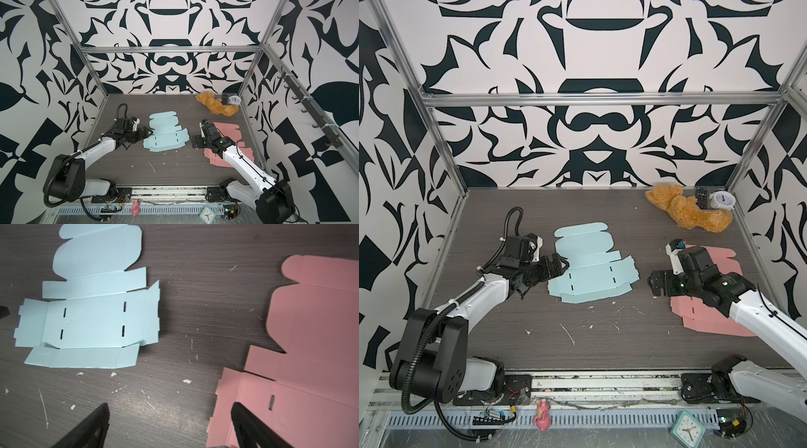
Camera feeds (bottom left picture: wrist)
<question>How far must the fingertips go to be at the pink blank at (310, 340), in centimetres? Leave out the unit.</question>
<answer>20.7</answer>
